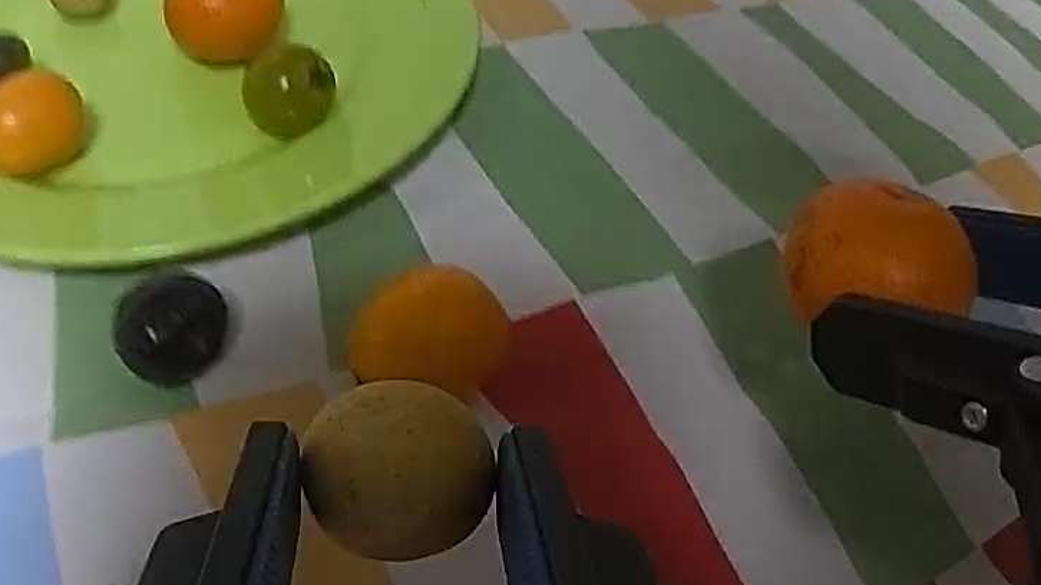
the green fruit at [291, 85] aperture needed	27 millimeters
depth to the dark fruit at [172, 324]	196 millimeters
breadth of the dark fruit at [172, 324]	28 millimeters
depth reading for the green fruit at [291, 85]	251 millimeters
nearest pick (the tan round fruit at [395, 459], the orange at [881, 240])	The tan round fruit
the lime green plate at [179, 175] range from camera	254 millimeters
